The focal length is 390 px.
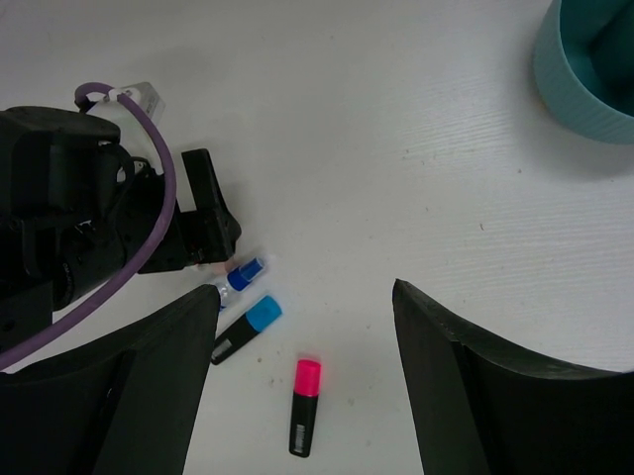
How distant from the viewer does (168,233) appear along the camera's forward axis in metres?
0.327

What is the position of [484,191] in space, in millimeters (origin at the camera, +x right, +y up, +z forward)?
(153, 45, 359)

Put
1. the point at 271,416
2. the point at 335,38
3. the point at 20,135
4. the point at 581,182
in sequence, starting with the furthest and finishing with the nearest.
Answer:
the point at 271,416 > the point at 335,38 > the point at 581,182 > the point at 20,135

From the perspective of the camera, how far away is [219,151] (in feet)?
1.413

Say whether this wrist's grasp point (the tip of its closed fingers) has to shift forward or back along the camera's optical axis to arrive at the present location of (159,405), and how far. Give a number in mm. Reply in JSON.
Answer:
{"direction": "back", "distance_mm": 55}

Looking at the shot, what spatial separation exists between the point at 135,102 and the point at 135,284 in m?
0.262

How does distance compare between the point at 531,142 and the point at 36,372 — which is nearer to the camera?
the point at 36,372

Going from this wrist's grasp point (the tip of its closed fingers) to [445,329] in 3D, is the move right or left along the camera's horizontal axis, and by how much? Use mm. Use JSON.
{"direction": "right", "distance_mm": 36}

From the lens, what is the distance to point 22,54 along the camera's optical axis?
500mm

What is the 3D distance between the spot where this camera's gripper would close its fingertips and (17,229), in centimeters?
16.0

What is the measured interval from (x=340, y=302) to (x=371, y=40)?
0.858 ft

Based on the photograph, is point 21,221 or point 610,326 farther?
point 610,326

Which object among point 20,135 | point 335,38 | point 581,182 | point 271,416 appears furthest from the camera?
point 271,416

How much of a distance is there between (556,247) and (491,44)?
0.630 feet

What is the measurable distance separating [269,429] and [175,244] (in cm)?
24.2

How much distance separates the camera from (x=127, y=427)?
0.259 feet

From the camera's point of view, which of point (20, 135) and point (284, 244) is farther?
point (284, 244)

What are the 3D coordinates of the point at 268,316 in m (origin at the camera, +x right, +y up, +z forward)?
(-0.053, -0.080, 0.412)

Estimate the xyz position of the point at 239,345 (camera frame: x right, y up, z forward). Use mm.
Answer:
(-86, -115, 424)

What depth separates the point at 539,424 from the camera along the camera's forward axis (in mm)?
53

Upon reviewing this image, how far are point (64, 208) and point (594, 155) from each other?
0.401 metres

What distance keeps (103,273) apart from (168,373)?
18.6 cm

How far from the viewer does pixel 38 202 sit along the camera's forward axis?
0.206 meters

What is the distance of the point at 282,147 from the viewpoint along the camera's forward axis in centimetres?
41.0

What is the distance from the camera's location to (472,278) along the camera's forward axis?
0.366m

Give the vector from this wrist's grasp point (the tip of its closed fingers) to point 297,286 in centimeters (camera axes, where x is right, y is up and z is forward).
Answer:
(-1.7, -3.0, 26.6)

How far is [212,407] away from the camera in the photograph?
45.5 cm
